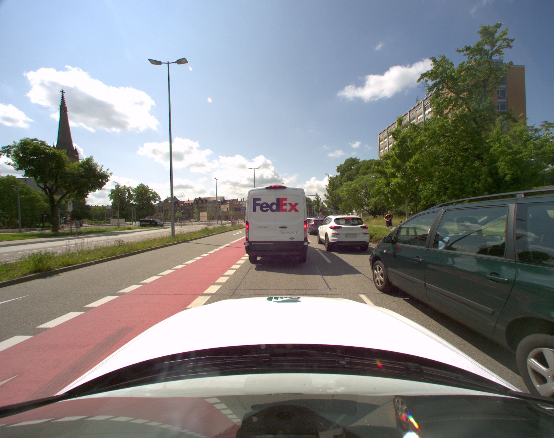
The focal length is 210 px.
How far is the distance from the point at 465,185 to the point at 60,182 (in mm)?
43281

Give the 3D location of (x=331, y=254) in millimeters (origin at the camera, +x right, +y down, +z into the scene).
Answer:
(2113, 1513, 8705)

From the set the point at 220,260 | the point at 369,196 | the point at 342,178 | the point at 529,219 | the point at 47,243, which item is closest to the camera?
the point at 529,219

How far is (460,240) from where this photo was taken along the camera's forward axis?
2778 millimetres

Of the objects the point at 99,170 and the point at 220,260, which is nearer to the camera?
the point at 220,260

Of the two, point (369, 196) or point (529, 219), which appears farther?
point (369, 196)

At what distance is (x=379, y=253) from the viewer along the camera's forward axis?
14.3 feet

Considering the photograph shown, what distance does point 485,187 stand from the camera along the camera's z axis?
50.3ft

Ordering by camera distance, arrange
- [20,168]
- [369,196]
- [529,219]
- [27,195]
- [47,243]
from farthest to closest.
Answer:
1. [27,195]
2. [369,196]
3. [20,168]
4. [47,243]
5. [529,219]

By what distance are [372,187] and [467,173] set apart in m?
15.7

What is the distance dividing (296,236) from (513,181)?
19536 mm

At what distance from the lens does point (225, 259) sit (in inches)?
304

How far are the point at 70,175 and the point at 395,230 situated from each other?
35.3 metres

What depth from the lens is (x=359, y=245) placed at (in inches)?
369

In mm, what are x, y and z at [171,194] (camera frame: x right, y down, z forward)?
(-7487, -1609, 14223)

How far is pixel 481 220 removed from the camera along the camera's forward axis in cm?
364

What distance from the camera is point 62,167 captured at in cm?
2536

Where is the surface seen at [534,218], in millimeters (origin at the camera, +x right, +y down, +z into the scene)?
(2274, 7, 1857)

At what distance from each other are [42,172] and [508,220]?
1463 inches

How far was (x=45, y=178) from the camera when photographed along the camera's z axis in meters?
23.9

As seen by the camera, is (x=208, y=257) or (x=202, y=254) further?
(x=202, y=254)

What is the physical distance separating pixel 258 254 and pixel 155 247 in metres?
6.61

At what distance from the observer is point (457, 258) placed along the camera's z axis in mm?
2356
